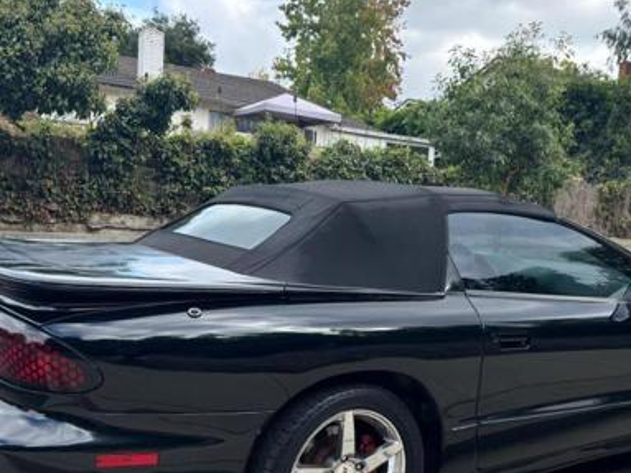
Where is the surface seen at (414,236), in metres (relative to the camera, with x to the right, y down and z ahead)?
(0.43, 0.00, 3.63)

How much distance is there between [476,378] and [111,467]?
1.50 meters

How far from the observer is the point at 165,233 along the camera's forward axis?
444 cm

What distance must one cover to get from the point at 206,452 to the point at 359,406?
0.60 metres

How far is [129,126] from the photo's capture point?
666 inches

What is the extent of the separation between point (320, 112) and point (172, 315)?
2487 centimetres

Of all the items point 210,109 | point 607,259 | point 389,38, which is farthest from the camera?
point 389,38

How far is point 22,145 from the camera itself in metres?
16.2

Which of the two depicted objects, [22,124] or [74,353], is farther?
[22,124]

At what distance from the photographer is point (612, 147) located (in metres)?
41.8

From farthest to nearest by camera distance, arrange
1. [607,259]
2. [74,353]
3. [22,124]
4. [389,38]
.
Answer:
[389,38] → [22,124] → [607,259] → [74,353]

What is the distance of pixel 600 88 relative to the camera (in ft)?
140

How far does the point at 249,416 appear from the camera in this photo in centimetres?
292

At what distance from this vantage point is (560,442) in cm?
375

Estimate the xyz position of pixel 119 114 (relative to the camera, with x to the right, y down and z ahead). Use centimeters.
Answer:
(-382, -237, 1682)

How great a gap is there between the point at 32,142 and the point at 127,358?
14481mm

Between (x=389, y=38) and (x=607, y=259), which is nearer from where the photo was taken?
(x=607, y=259)

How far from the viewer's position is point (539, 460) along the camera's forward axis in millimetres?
3703

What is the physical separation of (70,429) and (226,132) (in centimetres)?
1603

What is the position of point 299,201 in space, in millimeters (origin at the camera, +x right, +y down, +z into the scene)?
(-72, -154, 3811)

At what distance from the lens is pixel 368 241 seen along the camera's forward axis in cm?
353

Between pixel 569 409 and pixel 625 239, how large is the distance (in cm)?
2357
